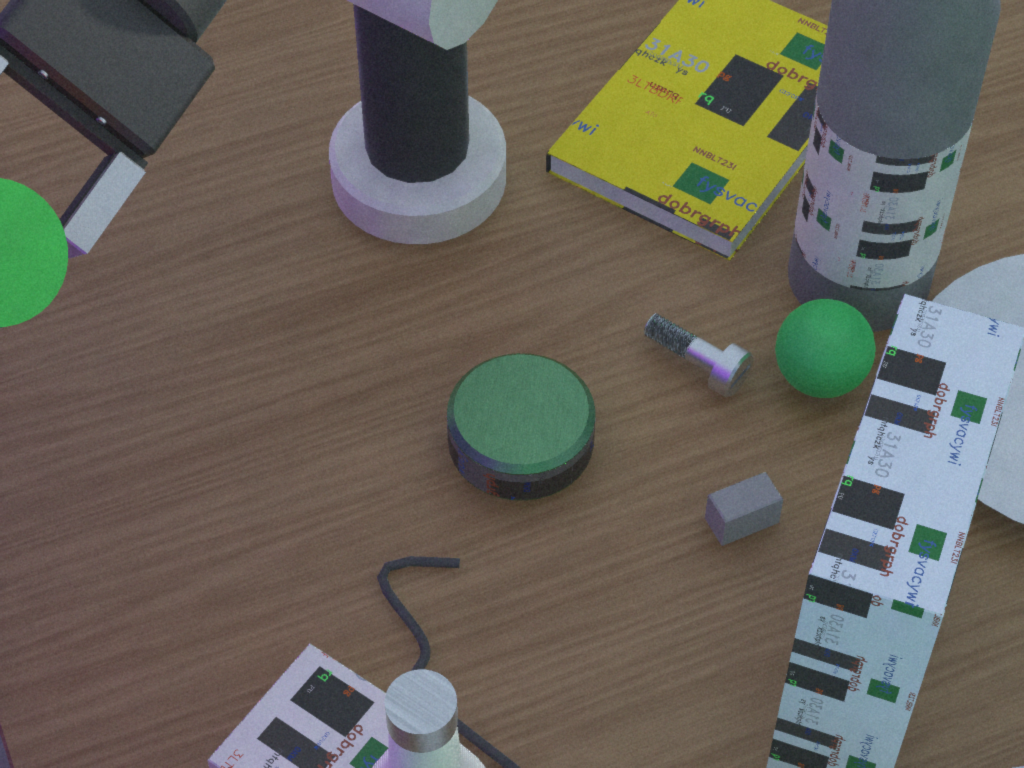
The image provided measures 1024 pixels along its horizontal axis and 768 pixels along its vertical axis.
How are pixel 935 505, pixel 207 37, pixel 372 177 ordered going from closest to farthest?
1. pixel 935 505
2. pixel 372 177
3. pixel 207 37

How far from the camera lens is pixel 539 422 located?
1.20 m

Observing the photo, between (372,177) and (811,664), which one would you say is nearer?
(811,664)

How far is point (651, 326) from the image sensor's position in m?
1.26

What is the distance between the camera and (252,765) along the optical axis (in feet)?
3.56

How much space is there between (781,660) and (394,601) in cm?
21.4

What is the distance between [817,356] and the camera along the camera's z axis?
121.3 cm

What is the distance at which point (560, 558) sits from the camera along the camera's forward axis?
1.19 metres

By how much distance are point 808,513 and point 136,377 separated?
40.5 centimetres

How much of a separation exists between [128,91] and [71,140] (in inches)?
15.71

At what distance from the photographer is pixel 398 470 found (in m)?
1.22

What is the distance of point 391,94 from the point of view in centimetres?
124.9

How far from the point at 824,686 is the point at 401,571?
27.6cm

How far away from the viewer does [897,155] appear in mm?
1157

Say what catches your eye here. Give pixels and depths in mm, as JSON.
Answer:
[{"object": "ball", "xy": [825, 348], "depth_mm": 1211}, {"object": "bolt", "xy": [703, 354], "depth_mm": 1246}]

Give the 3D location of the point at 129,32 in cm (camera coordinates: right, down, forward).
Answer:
(-17.9, -16.5, 99.4)

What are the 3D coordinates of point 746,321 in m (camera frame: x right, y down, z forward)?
(0.143, -0.038, 1.288)

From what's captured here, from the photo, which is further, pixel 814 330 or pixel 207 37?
pixel 207 37
